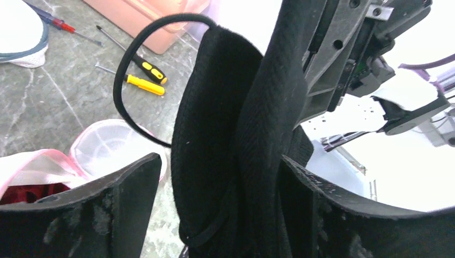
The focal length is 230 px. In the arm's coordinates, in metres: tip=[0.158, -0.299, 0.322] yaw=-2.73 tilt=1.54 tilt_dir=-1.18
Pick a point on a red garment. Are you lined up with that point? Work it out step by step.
Red garment: at (27, 193)
Going straight down, the gripper lands at: (120, 241)
Error right in the picture ≈ -0.131 m
Error up in the picture ≈ 0.031 m
Picture right, in the arm's axes = (cos(yaw), sin(yaw)) = (cos(-2.73), sin(-2.73)) = (-0.916, -0.400)
Picture up, in the arm's axes = (-sin(yaw), cos(yaw)) = (0.400, -0.916)
Move = error right · picture right + error up · picture up = -0.131 · (-0.916, -0.400) + 0.031 · (0.400, -0.916) = (0.132, 0.024) m
Goal = tip + move = (0.158, -0.299) + (0.132, 0.024) = (0.290, -0.275) m
Length of the move = √(0.132² + 0.024²) = 0.134 m
Lined up (within 0.02 m)? 0.134 ≥ 0.02, so no
